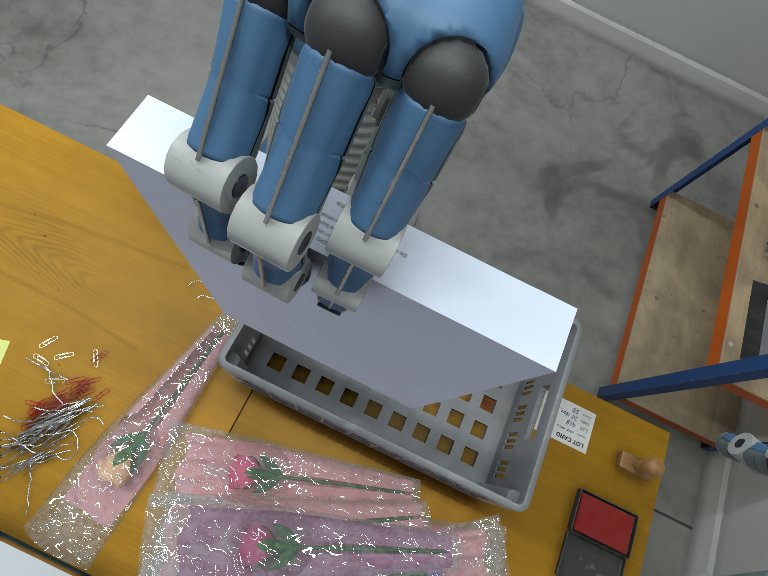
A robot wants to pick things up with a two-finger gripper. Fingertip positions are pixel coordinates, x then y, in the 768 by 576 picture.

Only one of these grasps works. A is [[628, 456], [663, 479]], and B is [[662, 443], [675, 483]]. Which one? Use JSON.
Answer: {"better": "A", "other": "misses"}

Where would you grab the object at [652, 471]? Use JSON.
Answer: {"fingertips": [[639, 443], [648, 489]]}

